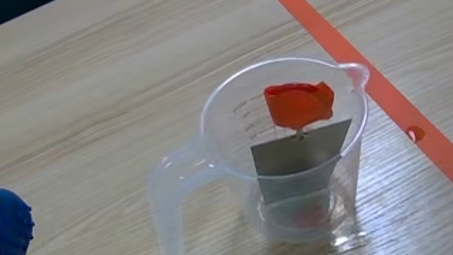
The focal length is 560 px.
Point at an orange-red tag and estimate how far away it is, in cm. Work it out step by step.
Position in the image: (297, 105)
Opposite edges: (270, 107), (332, 105)
Size in pixels = √((332 − 270)² + (107 − 105)²) = 62 px
Physical size ≈ 2.3 cm
Distance from the camera = focal length × physical size / size in pixels = 560 × 2.3 / 62 = 20.8 cm
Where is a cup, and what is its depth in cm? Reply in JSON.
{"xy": [295, 204], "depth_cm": 30.8}
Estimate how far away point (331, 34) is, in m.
0.466
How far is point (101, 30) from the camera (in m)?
0.547
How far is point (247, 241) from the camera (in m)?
0.365
